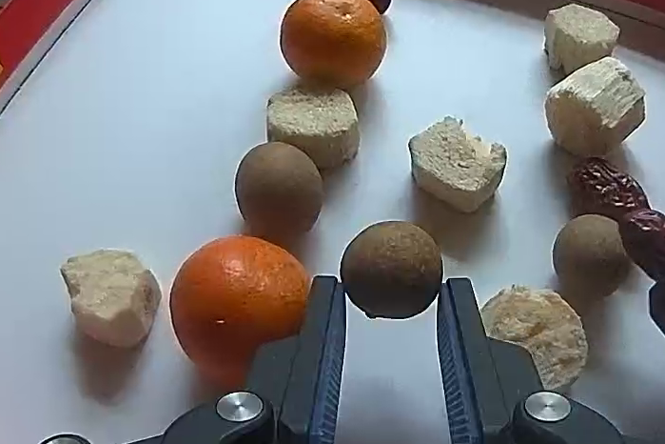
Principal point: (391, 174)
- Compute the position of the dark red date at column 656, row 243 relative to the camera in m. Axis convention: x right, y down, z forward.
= [0.064, 0.020, 0.128]
